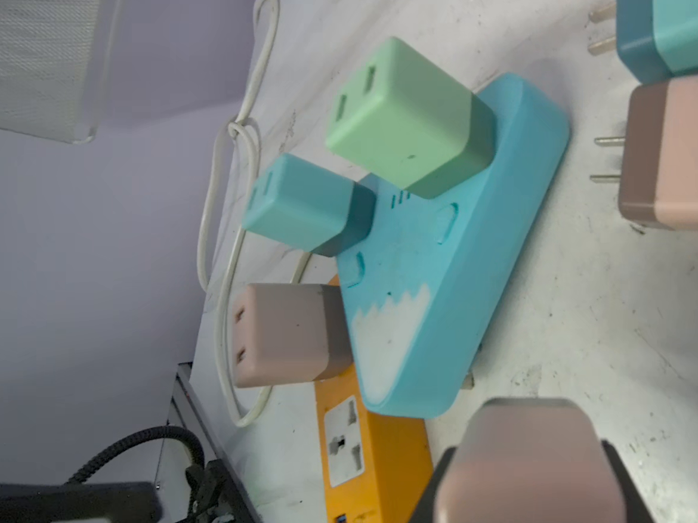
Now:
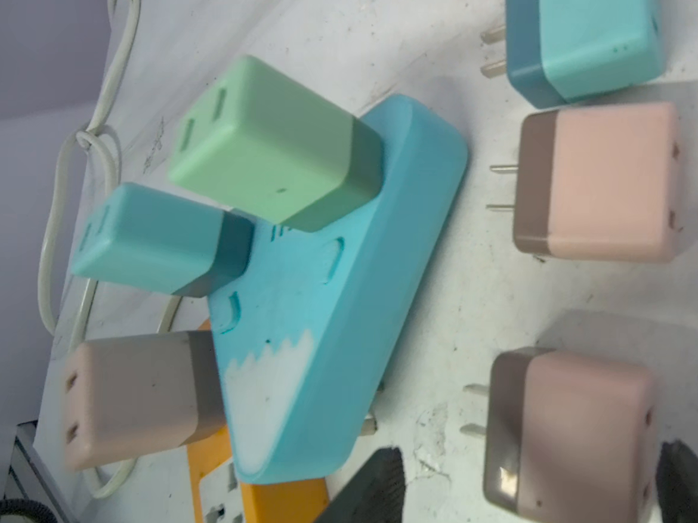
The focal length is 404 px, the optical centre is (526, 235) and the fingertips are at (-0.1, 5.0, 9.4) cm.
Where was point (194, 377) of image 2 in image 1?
[326, 323]
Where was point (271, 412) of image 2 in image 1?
[392, 353]
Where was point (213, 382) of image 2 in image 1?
[342, 328]
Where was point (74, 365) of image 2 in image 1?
[242, 301]
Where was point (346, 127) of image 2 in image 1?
[467, 101]
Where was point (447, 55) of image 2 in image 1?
[550, 37]
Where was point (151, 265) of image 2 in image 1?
[302, 222]
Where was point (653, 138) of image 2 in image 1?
out of view
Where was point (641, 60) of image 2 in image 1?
out of view
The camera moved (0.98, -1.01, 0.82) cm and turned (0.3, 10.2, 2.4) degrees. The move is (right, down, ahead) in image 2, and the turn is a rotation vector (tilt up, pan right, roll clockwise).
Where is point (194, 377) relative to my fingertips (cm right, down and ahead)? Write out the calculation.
Match in image 1: (326, 323)
Lens distortion: small
Corrected for the turn = (326, 323) rotated by (-0.3, -10.2, -2.4) degrees = (231, 346)
Disparity in x = 231 - 194 = 37 px
Pixels from centre = 231 - 526 = -295 px
Depth = (focal length · move right - pixels from centre · move ahead) / disparity = (404 · 0.98 - (-295) · 0.82) / 37 = (395.92 - (-241.9)) / 37 = 637.82 / 37 = 17.2 cm
Right of the camera ≈ -14.2 cm
Down from the camera ≈ 5.7 cm
Offset = (right, down, depth) - fingertips = (-14.2, 5.7, 17.2) - (-0.1, 5.0, 9.4) = (-14.1, 0.7, 7.8) cm
Would closing now pinch that exact spot? no
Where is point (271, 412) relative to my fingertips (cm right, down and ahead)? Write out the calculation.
Match in image 1: (392, 353)
Lens distortion: small
Corrected for the turn = (392, 353) rotated by (-0.3, -10.2, -2.4) degrees = (312, 372)
Disparity in x = 312 - 271 = 41 px
Pixels from centre = 312 - 526 = -214 px
Depth = (focal length · move right - pixels from centre · move ahead) / disparity = (404 · 0.98 - (-214) · 0.82) / 41 = (395.92 - (-175.48)) / 41 = 571.4 / 41 = 13.9 cm
Right of the camera ≈ -8.8 cm
Down from the camera ≈ 5.7 cm
Offset = (right, down, depth) - fingertips = (-8.8, 5.7, 13.9) - (-0.1, 5.0, 9.4) = (-8.7, 0.7, 4.5) cm
Would closing now pinch that exact spot? no
